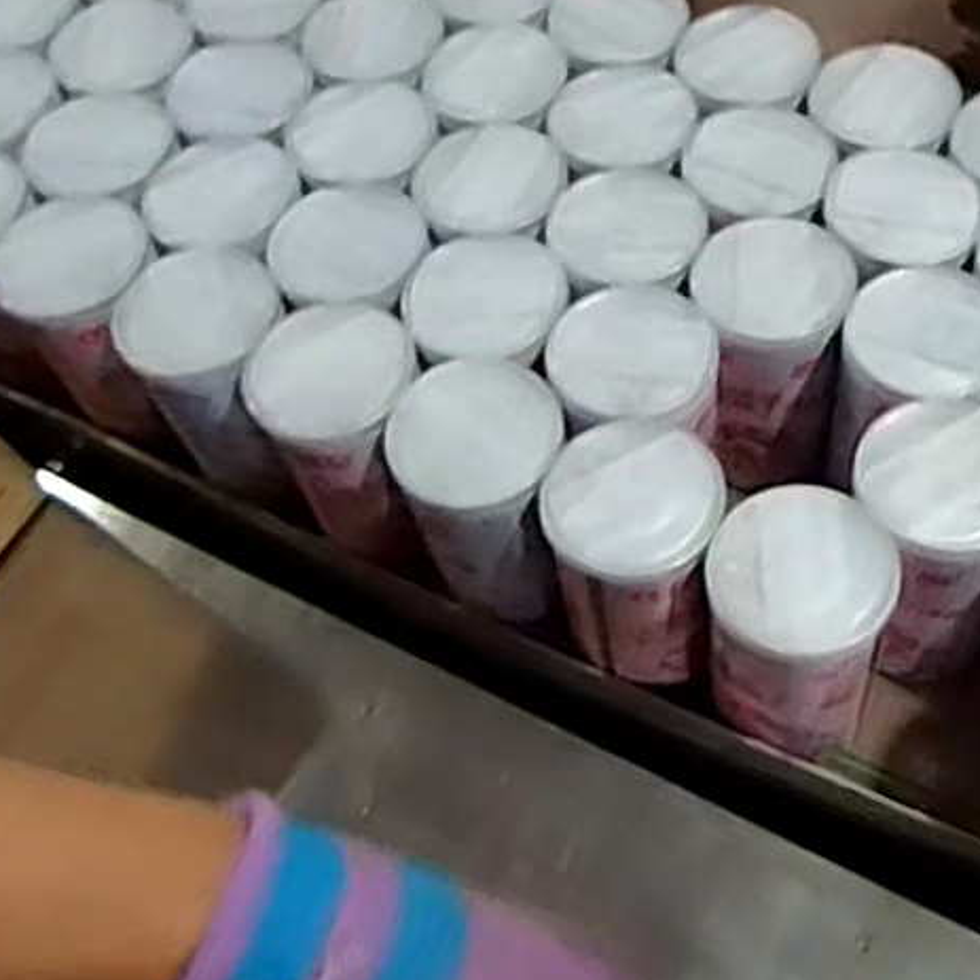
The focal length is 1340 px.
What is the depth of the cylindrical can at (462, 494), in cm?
52.6
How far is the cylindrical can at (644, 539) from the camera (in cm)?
50.5
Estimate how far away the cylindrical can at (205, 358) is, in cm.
57.1
